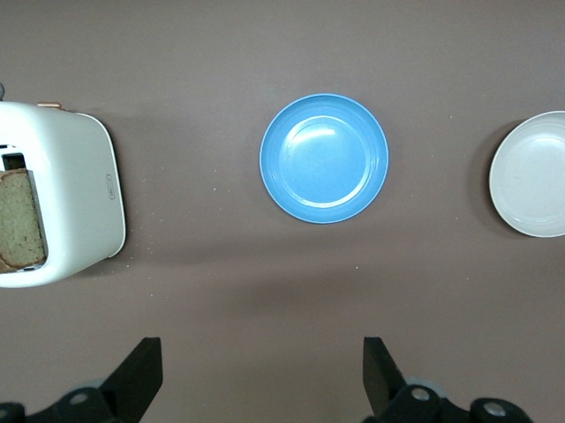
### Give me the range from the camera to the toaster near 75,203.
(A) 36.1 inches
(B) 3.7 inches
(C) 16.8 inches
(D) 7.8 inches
(C)

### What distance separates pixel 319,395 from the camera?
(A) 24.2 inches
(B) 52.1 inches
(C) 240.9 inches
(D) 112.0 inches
(A)

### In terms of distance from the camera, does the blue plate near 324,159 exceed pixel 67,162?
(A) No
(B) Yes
(B)

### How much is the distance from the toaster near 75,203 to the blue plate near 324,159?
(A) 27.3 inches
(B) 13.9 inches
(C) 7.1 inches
(B)

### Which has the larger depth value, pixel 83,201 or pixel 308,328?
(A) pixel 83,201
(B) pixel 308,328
(B)

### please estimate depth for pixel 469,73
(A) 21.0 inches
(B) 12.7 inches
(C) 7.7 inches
(A)

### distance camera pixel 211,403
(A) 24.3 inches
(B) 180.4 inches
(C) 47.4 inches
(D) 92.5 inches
(A)

